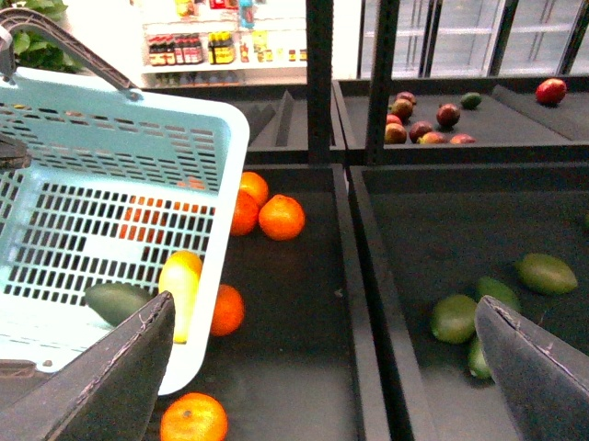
gripper advance needed to reach the mango at pixel <180, 293>: 0.283 m
the mango at pixel <180, 293> left-right offset from the fingertips: 0.154 m left
